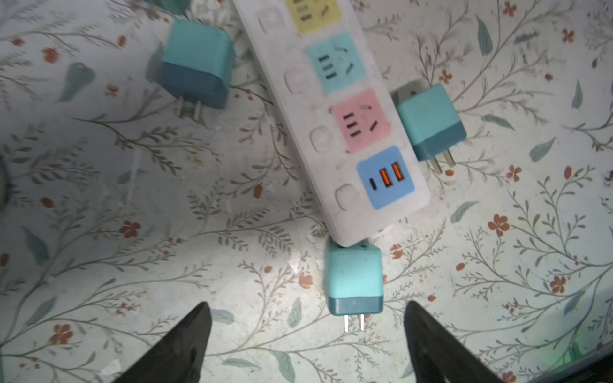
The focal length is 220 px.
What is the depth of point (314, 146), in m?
0.150
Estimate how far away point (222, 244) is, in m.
0.174
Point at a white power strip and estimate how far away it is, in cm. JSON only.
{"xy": [333, 100], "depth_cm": 15.2}
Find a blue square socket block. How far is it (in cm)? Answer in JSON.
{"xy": [333, 55], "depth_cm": 15.2}
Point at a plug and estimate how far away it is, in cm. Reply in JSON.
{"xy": [435, 129], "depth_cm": 16.2}
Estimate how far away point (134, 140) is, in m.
0.169
